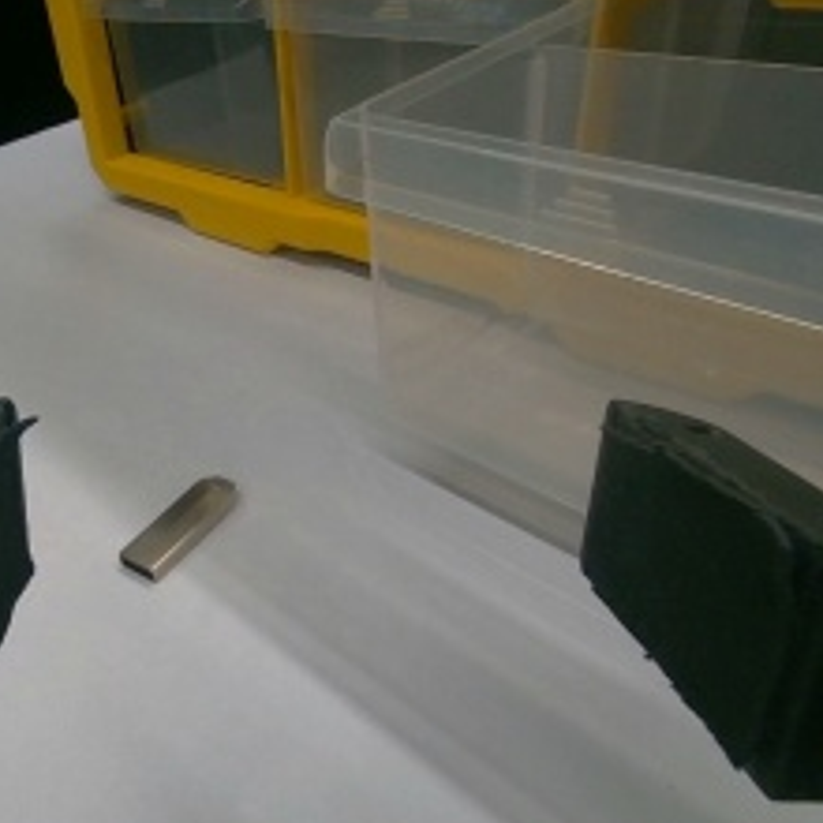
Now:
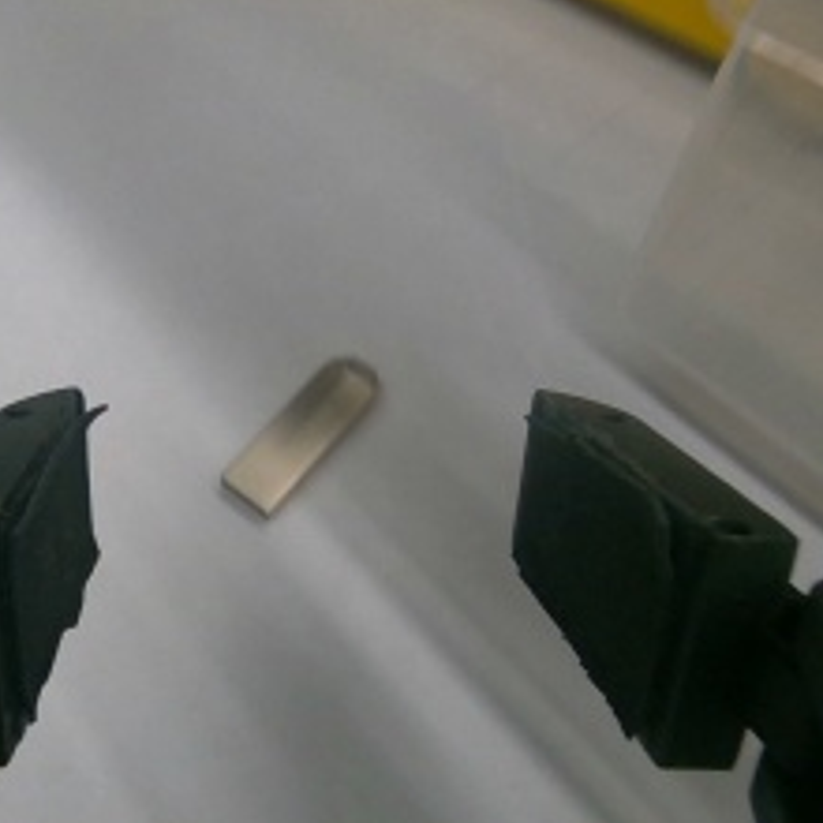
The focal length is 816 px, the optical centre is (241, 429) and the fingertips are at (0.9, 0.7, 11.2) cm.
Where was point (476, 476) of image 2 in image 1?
[319, 546]
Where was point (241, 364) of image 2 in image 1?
[133, 487]
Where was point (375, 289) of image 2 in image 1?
[235, 437]
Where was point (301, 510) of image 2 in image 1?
[181, 575]
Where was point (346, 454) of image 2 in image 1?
[215, 537]
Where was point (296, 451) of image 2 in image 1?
[176, 534]
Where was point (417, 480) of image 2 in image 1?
[267, 547]
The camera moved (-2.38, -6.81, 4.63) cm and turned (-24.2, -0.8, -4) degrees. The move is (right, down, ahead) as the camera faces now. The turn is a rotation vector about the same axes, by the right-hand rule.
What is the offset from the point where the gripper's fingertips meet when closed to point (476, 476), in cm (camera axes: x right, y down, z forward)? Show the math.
Same point in image 1: (319, 546)
Lens distortion: small
Corrected for the turn = (319, 546) rotated by (24.2, 0.8, 4) degrees = (337, 200)
Parallax in y = 200 - 476 = -276 px
Pixels from centre = 200 - 429 = -229 px
Depth = (focal length * move down - pixels from centre * move ahead) / parallax = (816 * (-6.81) - (-229) * 4.63) / (-276) = (-5556.96 - (-1060.27)) / (-276) = -4496.69 / (-276) = 16.3 cm
Right of the camera = (x - centre x) * depth / focal length = (476 - 241) * 16.3 / 816 = 4.7 cm
Down from the camera = (y - centre y) * depth / focal length = (476 - 429) * 16.3 / 816 = 0.9 cm
Offset = (right, down, depth) - fingertips = (4.7, 0.9, 16.3) - (0.9, 0.7, 11.2) = (3.8, 0.2, 5.1) cm
Between the fingers? no
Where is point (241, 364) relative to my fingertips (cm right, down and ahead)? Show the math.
Same point in image 1: (133, 487)
Lens distortion: small
Corrected for the turn = (133, 487) rotated by (24.2, 0.8, 4) degrees = (147, 122)
Parallax in y = 122 - 364 = -242 px
Pixels from centre = 122 - 429 = -307 px
Depth = (focal length * move down - pixels from centre * move ahead) / parallax = (816 * (-6.81) - (-307) * 4.63) / (-242) = (-5556.96 - (-1421.41)) / (-242) = -4135.55 / (-242) = 17.1 cm
Right of the camera = (x - centre x) * depth / focal length = (241 - 241) * 17.1 / 816 = 0.0 cm
Down from the camera = (y - centre y) * depth / focal length = (364 - 429) * 17.1 / 816 = -1.4 cm
Offset = (right, down, depth) - fingertips = (0.0, -1.4, 17.1) - (0.9, 0.7, 11.2) = (-0.9, -2.1, 5.9) cm
Between the fingers? no
